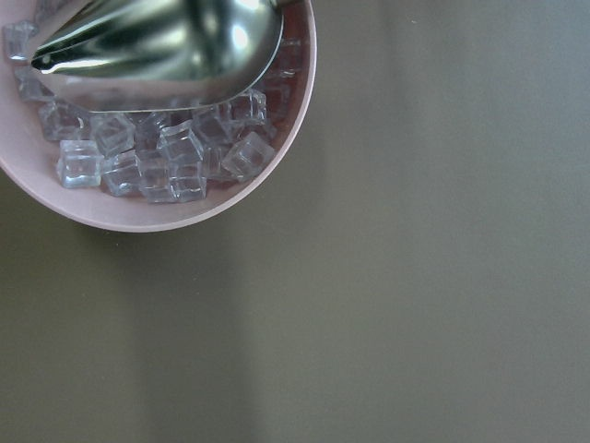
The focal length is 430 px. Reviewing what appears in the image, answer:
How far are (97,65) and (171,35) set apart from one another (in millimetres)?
51

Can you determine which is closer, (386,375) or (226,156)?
(226,156)

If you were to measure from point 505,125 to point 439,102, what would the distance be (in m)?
0.054

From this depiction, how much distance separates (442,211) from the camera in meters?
0.334

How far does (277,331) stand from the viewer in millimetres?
341

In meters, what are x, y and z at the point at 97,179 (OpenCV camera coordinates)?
(-0.130, -0.027, 0.279)

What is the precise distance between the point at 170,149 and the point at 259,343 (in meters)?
0.167

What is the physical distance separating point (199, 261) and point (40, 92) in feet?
0.521

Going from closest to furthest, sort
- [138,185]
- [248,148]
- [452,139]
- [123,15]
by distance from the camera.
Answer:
[123,15] < [248,148] < [138,185] < [452,139]

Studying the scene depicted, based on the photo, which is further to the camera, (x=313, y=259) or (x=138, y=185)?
(x=313, y=259)

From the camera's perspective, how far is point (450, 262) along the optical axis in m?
0.336

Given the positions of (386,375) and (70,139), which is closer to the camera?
(70,139)

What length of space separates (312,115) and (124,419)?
28.7 centimetres

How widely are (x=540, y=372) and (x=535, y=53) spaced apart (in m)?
0.250

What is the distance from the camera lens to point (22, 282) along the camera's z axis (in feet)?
1.121

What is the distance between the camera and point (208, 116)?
0.267 m

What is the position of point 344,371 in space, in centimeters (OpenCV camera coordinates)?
(3.8, 12.1, 34.1)

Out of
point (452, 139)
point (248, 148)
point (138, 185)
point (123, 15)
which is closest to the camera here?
point (123, 15)

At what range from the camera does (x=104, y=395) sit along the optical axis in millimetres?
345

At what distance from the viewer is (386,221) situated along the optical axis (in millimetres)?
335

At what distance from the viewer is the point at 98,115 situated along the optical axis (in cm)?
27.1

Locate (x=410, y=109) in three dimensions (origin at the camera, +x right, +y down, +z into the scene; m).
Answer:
(0.089, -0.086, 0.331)

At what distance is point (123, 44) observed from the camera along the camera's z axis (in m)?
0.237
